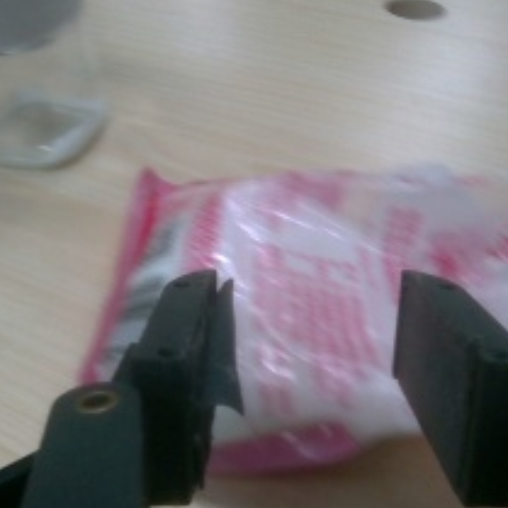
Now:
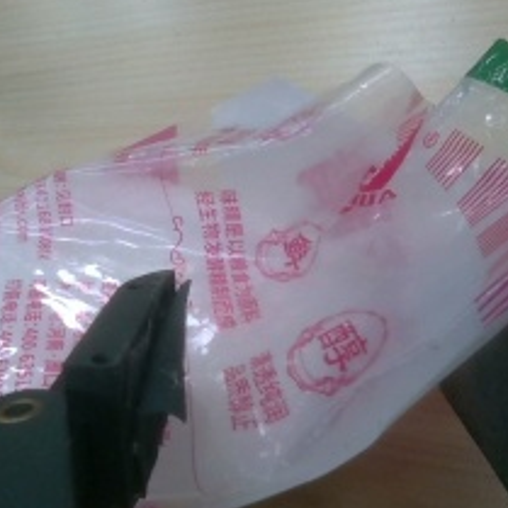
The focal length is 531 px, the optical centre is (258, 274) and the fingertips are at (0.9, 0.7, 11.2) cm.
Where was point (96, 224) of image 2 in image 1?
[312, 215]
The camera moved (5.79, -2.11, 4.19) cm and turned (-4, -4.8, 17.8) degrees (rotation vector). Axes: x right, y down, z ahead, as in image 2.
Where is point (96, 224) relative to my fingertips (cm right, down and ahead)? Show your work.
In image 1: (312, 215)
Lens distortion: small
With the camera's turn undone = (312, 215) rotated by (4, 4.8, -17.8) degrees = (331, 156)
Parallax in x = 331 − 96 = 235 px
Pixels from centre = 331 − 258 = 73 px
Depth = (focal length × move right − pixels from centre × move ahead) / parallax = (531 × 5.79 − 73 × 4.19) / 235 = (3074.49 − 305.87) / 235 = 2768.62 / 235 = 11.8 cm
Right of the camera = (x − centre x) × depth / focal length = (96 − 258) × 11.8 / 531 = -3.6 cm
Down from the camera = (y − centre y) × depth / focal length = (224 − 274) × 11.8 / 531 = -1.1 cm
From the fingertips = (right, down, depth) − fingertips = (-3.6, -1.1, 11.8) − (0.9, 0.7, 11.2) = (-4.5, -1.8, 0.6) cm
Between the fingers? maybe
